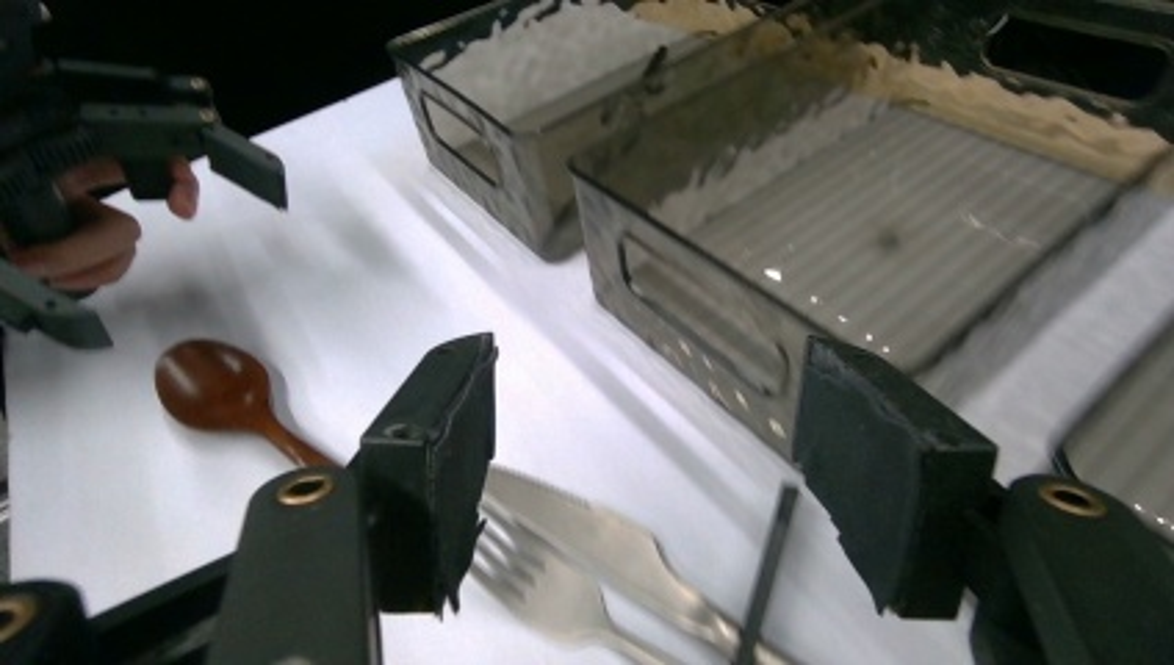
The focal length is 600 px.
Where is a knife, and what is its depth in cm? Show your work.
Pixel: (588, 533)
Edge pixels: (603, 577), (635, 524)
Apparent size = sqrt((635 - 603)**2 + (577 - 524)**2) = 62 px
True size ~ 2.1 cm
Depth = focal length * true size / apparent size = 600 * 2.1 / 62 = 20.3 cm
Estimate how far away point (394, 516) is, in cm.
6.9
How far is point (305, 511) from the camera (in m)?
0.06
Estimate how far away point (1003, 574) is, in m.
0.06
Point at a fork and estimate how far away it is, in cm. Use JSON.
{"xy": [541, 586], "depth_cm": 20.4}
